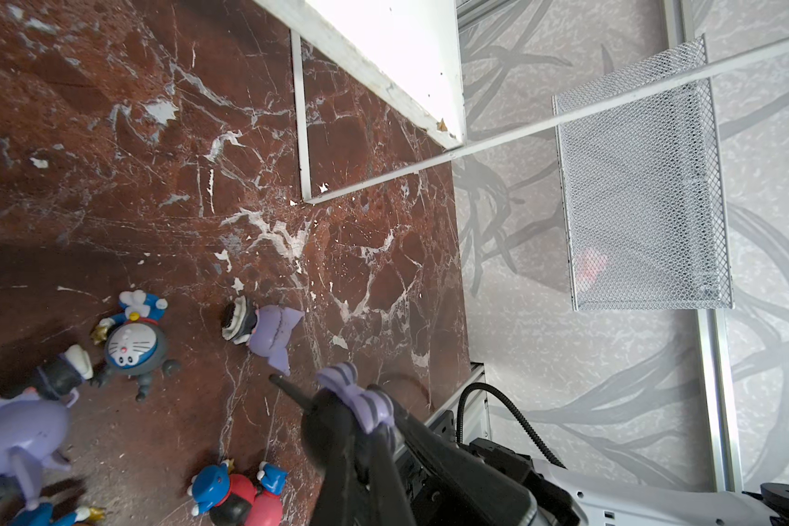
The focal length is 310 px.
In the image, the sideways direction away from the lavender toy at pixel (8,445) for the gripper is right.
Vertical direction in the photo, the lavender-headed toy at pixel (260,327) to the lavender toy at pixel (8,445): down.
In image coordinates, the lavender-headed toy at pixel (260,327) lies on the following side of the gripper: left.
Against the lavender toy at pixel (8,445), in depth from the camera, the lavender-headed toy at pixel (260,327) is farther.
